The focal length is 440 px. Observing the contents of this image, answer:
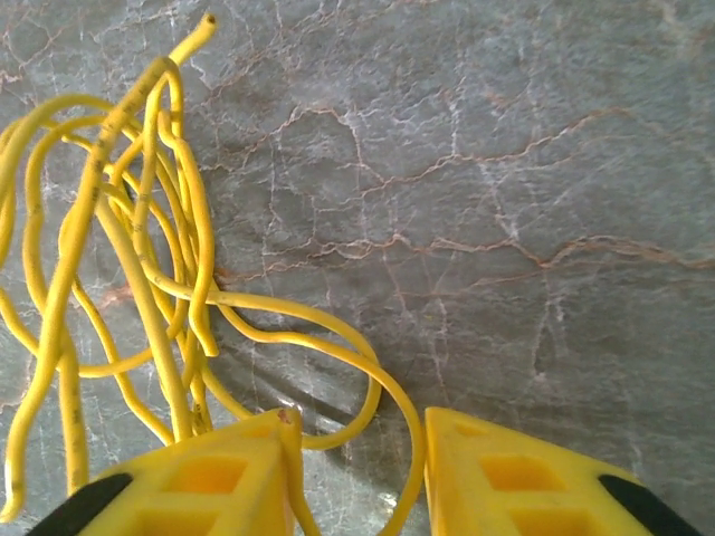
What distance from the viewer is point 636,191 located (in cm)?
8.4

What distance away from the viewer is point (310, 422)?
111 millimetres

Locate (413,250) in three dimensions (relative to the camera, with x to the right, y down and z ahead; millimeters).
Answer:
(12, -3, 102)

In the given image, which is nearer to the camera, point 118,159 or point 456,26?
point 456,26

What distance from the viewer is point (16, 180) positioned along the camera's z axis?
0.16 m

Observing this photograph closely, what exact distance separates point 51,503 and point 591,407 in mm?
173

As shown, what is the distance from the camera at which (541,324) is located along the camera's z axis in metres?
0.09

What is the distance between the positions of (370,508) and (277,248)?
0.224 ft

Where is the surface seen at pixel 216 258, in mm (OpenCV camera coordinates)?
(-42, -2, 124)

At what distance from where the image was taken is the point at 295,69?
116 millimetres

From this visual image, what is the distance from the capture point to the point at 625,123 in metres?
0.09

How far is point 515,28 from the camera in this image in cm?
9.4

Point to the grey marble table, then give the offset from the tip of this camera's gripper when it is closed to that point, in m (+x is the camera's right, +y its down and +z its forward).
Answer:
(536, 168), offset (0.036, -0.055, -0.002)

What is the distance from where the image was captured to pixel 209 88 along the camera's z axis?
12.7 centimetres

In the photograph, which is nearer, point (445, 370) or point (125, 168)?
point (445, 370)

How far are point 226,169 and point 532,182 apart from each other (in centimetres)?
8.2

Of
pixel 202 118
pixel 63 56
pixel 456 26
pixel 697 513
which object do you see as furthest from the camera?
pixel 63 56

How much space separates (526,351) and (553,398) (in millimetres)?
11
